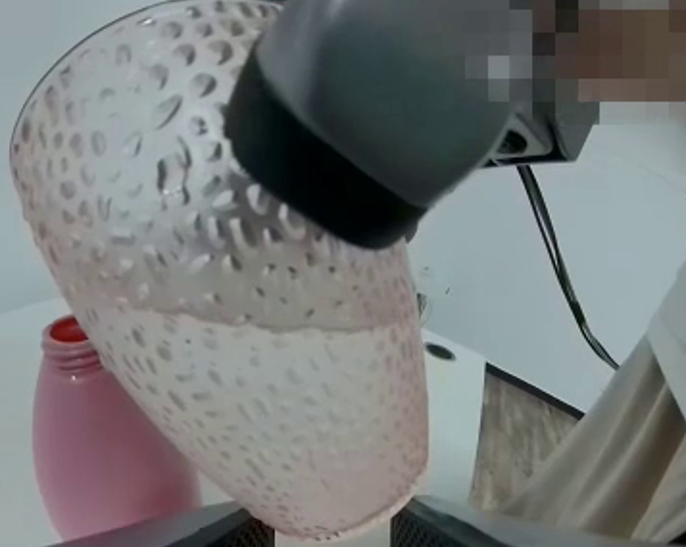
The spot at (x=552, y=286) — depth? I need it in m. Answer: 2.000 m
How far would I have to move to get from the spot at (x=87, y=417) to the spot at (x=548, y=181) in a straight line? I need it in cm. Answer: 267.0 cm
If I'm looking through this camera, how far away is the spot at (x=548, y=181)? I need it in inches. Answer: 79.7 in
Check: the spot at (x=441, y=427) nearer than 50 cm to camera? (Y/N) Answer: Y
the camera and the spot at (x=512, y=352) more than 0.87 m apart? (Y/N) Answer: Y
